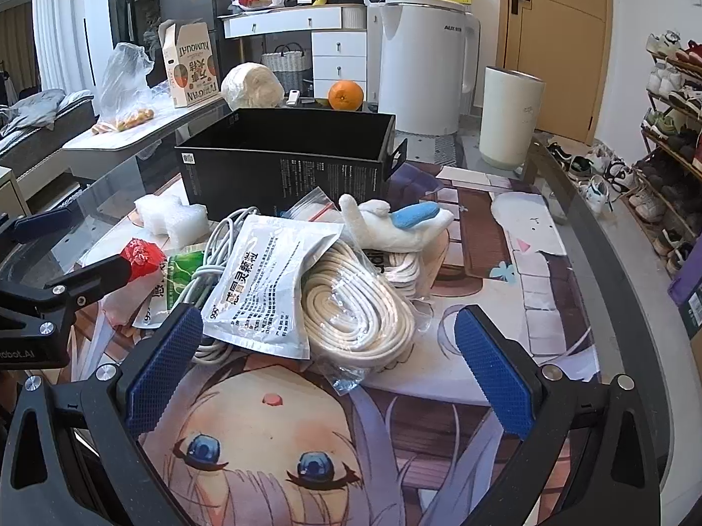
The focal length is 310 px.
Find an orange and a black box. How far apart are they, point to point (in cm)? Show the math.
Orange: pixel (346, 97), depth ≈ 50.9 cm
Black box: pixel (257, 157), depth ≈ 21.9 cm
Difference in the image plane ≈ 19.2 cm
Depth difference = 50.9 - 21.9 = 29.0 cm
Distance = sqrt(difference in the image plane^2 + depth difference^2) = sqrt(19.2^2 + 29.0^2) = 34.8 cm
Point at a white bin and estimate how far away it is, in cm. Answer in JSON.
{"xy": [513, 97], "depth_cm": 29.9}
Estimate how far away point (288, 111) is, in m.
0.31
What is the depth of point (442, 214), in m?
0.19
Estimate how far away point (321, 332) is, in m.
0.15
